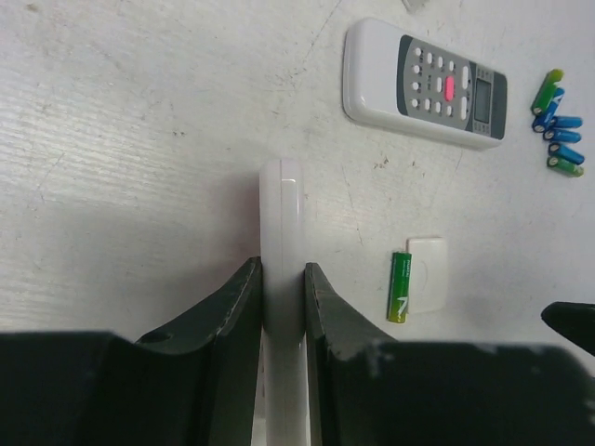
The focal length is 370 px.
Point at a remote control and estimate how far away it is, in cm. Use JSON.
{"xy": [407, 85], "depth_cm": 20.4}
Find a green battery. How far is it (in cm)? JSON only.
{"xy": [402, 259], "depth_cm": 22.2}
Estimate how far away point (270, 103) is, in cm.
18.2
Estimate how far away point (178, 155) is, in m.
0.162
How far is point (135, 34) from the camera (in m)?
0.151
